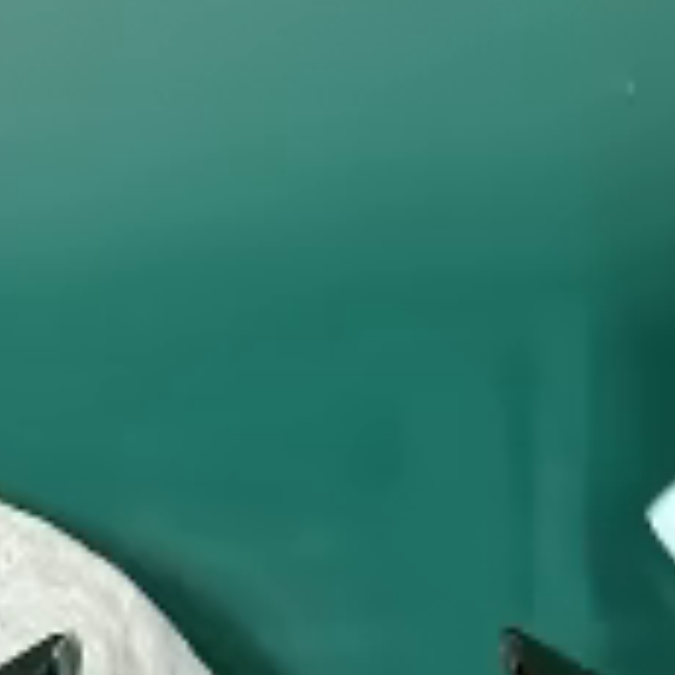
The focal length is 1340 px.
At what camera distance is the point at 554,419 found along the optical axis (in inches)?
17.49

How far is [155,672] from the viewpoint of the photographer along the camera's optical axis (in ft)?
1.404

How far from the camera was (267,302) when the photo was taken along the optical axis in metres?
0.482

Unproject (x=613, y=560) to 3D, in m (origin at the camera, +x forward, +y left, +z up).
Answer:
(0.423, -0.085, -0.069)

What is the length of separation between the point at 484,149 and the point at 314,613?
176mm

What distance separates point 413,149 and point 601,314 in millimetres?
93

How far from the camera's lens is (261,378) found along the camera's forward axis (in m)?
0.471

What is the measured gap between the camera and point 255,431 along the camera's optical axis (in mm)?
463

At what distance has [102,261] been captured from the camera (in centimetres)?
50.3

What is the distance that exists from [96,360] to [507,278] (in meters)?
0.148

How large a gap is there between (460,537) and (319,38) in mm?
204

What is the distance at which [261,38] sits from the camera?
530mm

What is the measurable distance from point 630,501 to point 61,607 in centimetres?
18.9

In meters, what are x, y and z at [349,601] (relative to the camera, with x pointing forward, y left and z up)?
(0.433, -0.004, -0.085)

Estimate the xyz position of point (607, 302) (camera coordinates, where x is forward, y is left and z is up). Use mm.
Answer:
(457, -88, 11)

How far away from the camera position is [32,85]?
0.544m

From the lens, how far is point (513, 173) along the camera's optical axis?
1.588ft

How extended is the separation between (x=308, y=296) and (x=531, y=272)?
0.252ft
